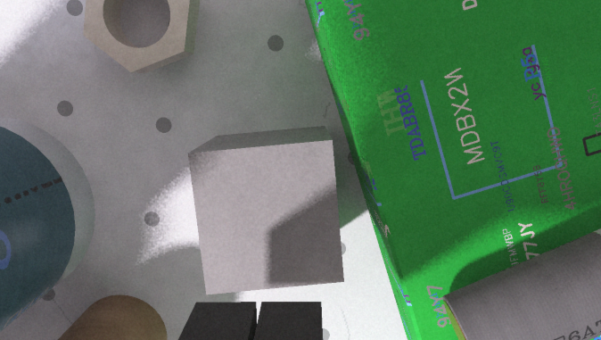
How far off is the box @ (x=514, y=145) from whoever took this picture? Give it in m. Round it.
0.12 m.

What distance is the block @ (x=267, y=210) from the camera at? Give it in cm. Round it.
It's roughly 12 cm from the lens.

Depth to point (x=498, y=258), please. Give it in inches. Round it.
Approximately 5 in.

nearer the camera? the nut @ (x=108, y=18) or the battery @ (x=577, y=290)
The battery, I think.

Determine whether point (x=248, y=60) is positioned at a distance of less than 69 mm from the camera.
No

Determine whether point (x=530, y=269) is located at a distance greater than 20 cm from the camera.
No

